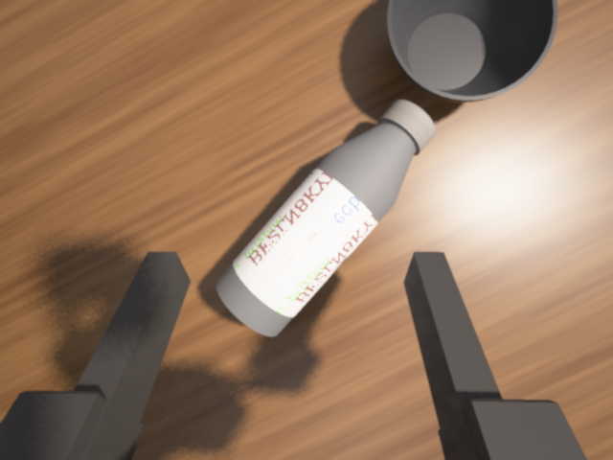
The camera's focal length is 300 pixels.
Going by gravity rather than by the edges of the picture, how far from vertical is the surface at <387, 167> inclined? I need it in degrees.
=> 63
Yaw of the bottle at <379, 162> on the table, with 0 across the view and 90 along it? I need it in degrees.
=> 48
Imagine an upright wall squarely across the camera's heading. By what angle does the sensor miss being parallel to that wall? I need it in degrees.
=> 87
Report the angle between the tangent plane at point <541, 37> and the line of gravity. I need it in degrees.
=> 16
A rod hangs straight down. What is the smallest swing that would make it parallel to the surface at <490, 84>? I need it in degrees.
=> 31
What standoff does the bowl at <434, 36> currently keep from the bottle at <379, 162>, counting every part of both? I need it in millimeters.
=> 10
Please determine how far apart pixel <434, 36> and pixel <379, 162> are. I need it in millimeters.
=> 104
